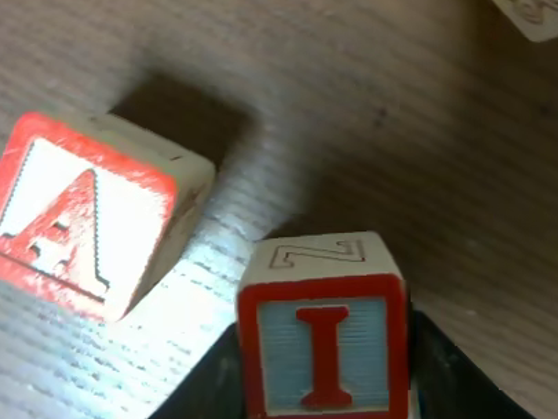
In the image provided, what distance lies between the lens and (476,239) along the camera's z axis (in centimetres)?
10.6

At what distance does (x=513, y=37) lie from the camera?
0.096m

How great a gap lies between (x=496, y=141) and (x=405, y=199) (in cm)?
2.5

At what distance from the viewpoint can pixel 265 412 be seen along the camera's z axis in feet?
0.273

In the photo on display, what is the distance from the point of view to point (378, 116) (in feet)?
0.336

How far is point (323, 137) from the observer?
0.104m

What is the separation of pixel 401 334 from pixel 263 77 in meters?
0.063

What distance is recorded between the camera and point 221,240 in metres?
0.111

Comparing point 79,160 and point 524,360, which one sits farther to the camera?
point 524,360

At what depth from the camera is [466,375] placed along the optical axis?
66mm

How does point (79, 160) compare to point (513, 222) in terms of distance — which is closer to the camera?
point (79, 160)

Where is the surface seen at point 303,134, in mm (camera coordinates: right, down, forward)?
(6, -18, 105)

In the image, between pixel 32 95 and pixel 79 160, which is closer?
pixel 79 160

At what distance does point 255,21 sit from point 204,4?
1.2cm

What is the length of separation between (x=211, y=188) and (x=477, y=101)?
0.216 ft

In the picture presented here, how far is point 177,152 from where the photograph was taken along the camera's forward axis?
0.098m

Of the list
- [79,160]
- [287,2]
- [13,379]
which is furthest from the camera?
[13,379]

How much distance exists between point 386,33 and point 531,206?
2.12 inches

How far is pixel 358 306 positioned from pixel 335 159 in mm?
39

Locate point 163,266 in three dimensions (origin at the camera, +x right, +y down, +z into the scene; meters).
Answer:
(-0.024, 0.012, 0.096)

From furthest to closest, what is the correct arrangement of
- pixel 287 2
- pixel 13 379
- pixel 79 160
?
pixel 13 379 → pixel 287 2 → pixel 79 160

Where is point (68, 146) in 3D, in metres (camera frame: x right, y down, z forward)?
(-0.036, -0.011, 0.079)

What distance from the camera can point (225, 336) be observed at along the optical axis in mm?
86
